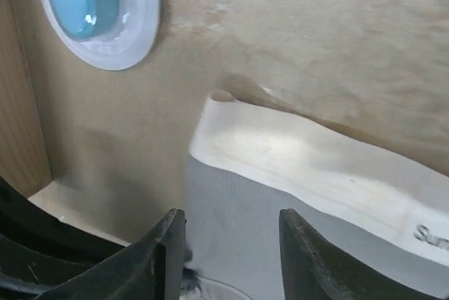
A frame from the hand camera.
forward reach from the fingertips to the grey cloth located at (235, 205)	1.3 in
